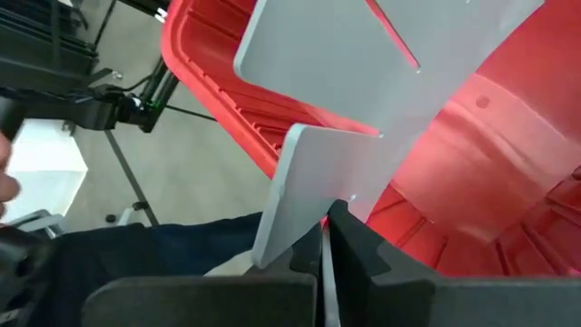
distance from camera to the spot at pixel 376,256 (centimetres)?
6.6 cm
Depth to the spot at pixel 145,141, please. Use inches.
76.0 in
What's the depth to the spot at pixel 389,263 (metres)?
0.062 m
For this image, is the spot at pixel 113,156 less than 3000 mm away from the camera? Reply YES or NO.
YES
